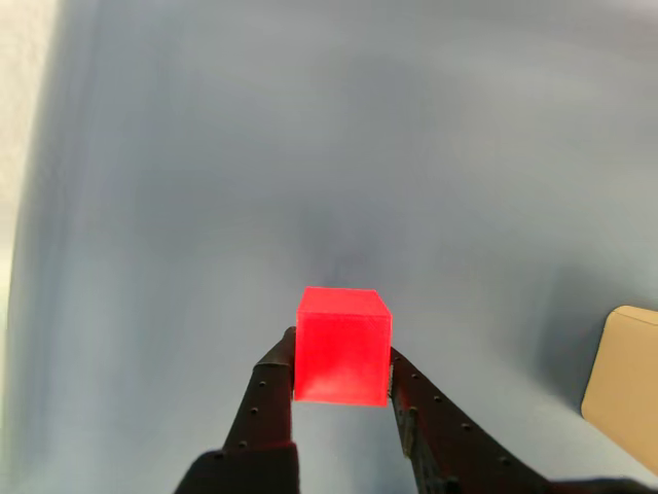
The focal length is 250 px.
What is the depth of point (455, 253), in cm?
17.7
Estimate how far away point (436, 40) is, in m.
0.16
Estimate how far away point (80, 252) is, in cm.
17.3
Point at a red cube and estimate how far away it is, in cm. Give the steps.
Location: (343, 324)
Endpoints: (296, 343), (390, 348)
Size in the image = √((390 - 296)² + (348 - 343)²) = 94 px
Real size ≈ 3.6 cm
Distance from the camera = focal length · real size / size in the image = 250 · 3.6 / 94 = 9.6 cm
